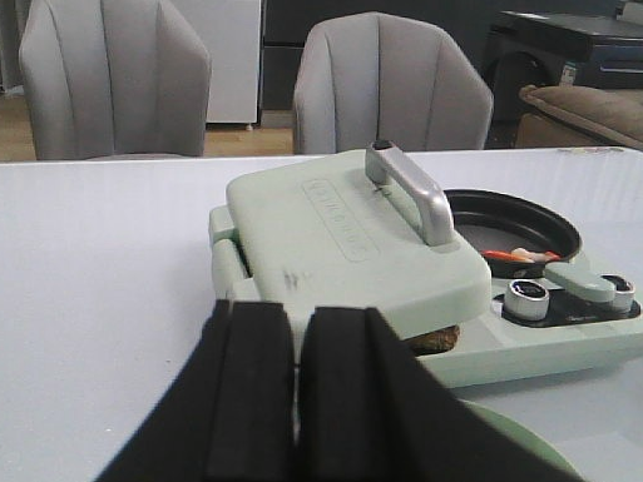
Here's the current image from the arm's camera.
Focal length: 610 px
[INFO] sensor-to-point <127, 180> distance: 834 millimeters
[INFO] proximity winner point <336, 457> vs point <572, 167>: point <336, 457>
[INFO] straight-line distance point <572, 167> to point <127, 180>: 714 millimeters
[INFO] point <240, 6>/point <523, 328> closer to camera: point <523, 328>
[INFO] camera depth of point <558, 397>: 518 millimeters
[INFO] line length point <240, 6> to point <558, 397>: 3001 millimeters
